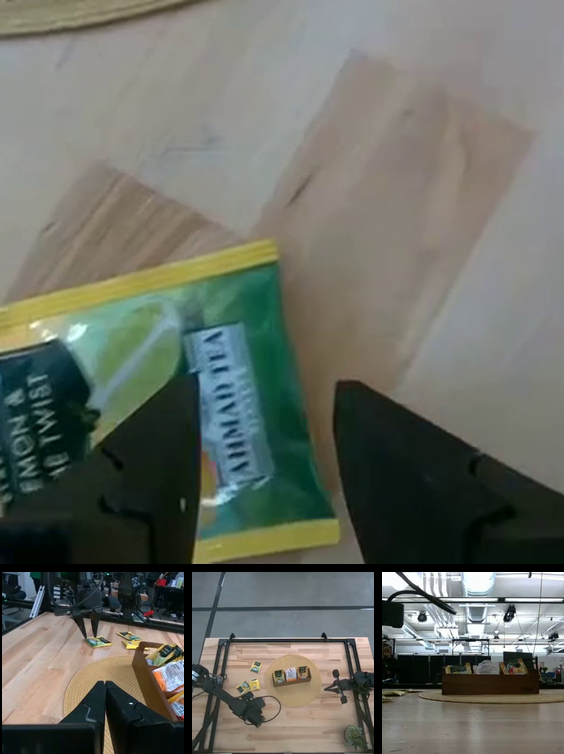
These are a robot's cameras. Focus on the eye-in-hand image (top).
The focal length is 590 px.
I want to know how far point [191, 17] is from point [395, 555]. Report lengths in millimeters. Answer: 123 mm.
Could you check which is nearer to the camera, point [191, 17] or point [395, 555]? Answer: Point [395, 555].
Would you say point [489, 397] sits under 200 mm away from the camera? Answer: Yes.
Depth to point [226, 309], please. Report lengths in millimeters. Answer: 128 mm.
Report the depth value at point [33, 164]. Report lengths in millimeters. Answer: 138 mm.
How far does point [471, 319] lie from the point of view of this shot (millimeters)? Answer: 134 mm.
